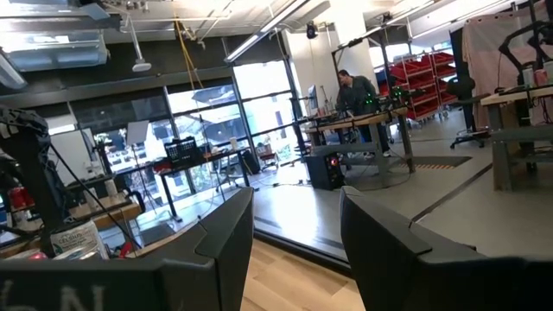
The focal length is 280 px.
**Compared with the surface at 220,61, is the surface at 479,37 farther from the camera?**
No

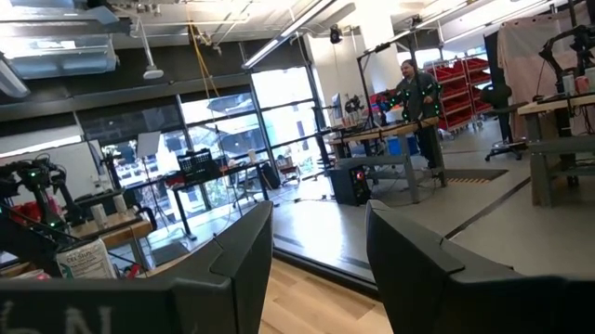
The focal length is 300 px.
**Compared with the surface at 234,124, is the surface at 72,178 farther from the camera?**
No

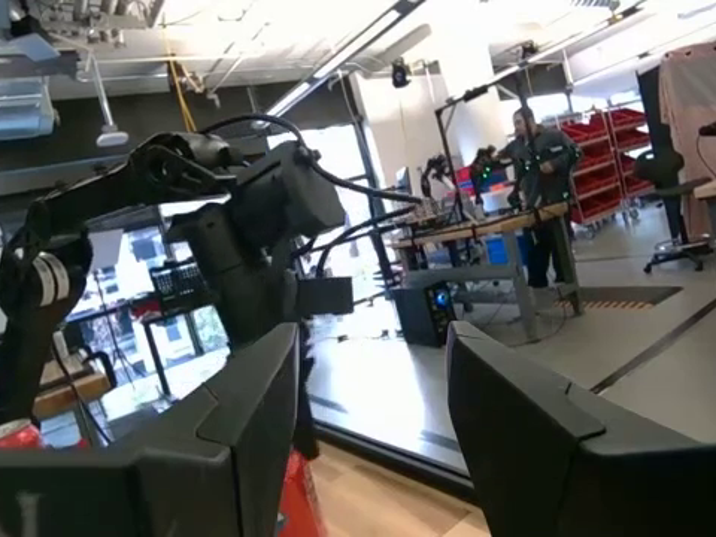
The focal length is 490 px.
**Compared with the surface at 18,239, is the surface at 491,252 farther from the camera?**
Yes

